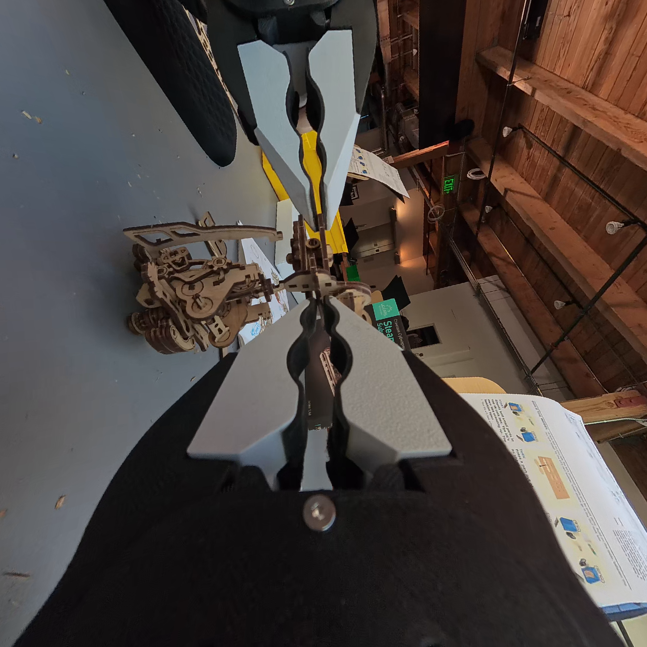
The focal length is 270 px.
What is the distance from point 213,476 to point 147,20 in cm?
32.9

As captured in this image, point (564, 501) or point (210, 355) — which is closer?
point (210, 355)

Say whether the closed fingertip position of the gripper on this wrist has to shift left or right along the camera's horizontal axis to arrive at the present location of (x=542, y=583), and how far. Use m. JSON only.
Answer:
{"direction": "right", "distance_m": 0.036}

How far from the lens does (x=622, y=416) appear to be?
7.435 feet

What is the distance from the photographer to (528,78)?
10.368 feet

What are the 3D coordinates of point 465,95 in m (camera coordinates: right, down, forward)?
(2.242, -3.590, 4.275)

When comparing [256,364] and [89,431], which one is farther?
[89,431]

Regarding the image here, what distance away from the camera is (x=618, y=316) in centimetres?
267.5

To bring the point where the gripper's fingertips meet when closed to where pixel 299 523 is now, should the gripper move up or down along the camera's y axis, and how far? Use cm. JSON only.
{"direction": "down", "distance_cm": 4.9}

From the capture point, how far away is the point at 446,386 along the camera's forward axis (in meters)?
0.082

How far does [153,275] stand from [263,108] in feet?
0.360

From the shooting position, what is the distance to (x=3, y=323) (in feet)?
0.329

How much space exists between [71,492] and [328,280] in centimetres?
14.1

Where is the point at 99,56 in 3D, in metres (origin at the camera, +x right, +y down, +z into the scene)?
(-0.146, -0.174, 0.177)

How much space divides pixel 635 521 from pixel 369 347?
2.116ft

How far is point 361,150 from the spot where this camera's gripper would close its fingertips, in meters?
1.481

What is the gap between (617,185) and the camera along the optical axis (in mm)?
2679

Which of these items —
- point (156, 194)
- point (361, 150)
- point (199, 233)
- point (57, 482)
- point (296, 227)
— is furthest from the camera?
point (361, 150)

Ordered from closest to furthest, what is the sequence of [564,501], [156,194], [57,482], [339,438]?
[339,438] → [57,482] → [156,194] → [564,501]

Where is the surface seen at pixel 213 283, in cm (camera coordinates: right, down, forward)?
(-5.8, -2.1, 14.4)

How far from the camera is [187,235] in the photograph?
0.143m

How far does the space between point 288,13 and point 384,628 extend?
23.4 centimetres

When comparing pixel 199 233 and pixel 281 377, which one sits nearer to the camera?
pixel 281 377

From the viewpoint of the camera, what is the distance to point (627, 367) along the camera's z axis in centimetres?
303.8

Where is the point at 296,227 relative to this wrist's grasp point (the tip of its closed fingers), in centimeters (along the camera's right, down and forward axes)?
(-1.5, -4.7, 1.7)

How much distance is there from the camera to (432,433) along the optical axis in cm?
6.8

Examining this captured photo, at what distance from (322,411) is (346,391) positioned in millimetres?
329
